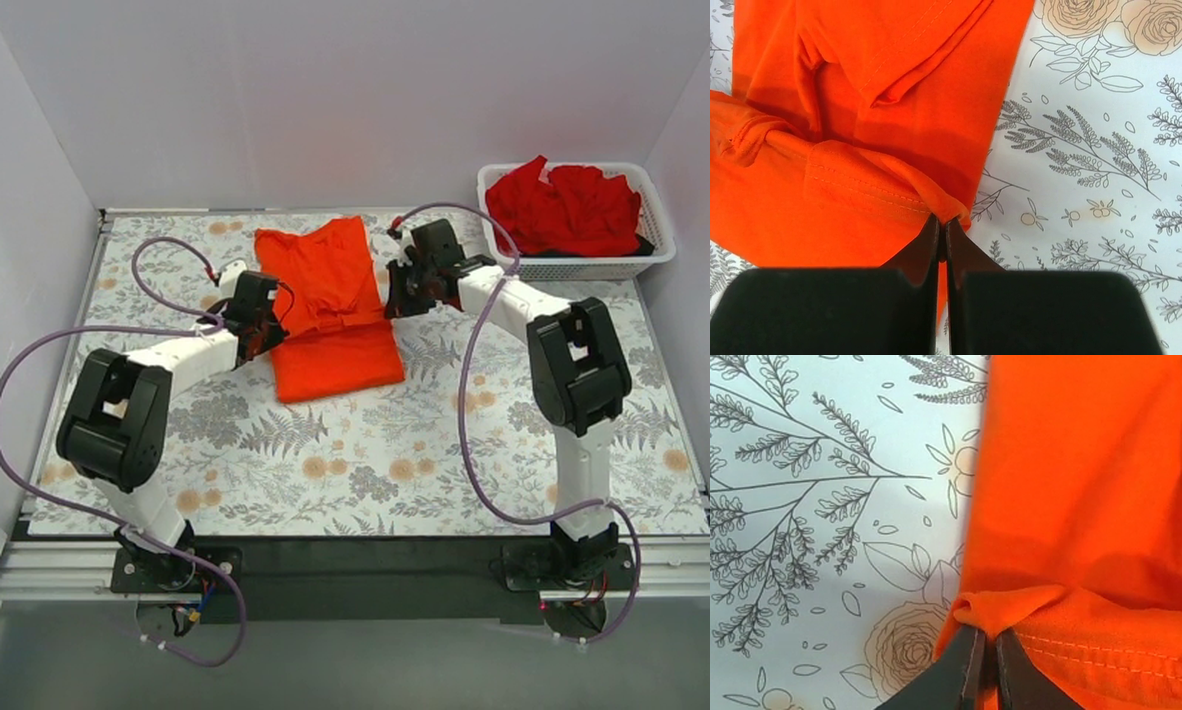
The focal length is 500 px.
Comparing how far the spot at pixel (1007, 644) and the spot at pixel (1148, 480) are from the camera, the farther is the spot at pixel (1148, 480).
Seen from the camera, the orange-red t-shirt at pixel (1167, 455) lies at a depth of 184 millimetres.
The z-distance from the camera to the spot at pixel (882, 621) is 179 millimetres.
